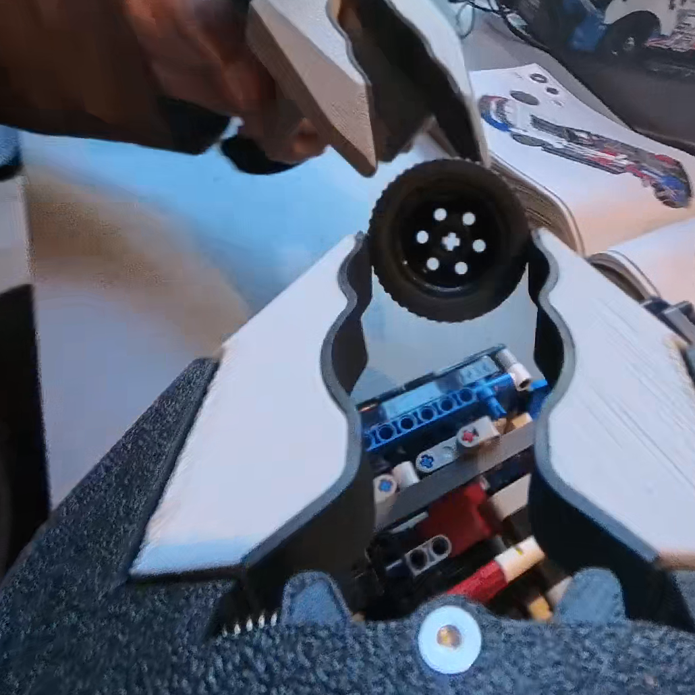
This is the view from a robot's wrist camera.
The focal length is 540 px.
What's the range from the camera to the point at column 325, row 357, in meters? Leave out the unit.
0.095
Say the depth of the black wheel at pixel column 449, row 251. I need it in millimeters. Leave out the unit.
147
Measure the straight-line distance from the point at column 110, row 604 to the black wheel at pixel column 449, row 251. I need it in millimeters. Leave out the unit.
110
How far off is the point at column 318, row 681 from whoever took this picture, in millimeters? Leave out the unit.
53
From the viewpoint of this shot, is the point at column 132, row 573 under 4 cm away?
No.
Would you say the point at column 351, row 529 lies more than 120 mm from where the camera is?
No.
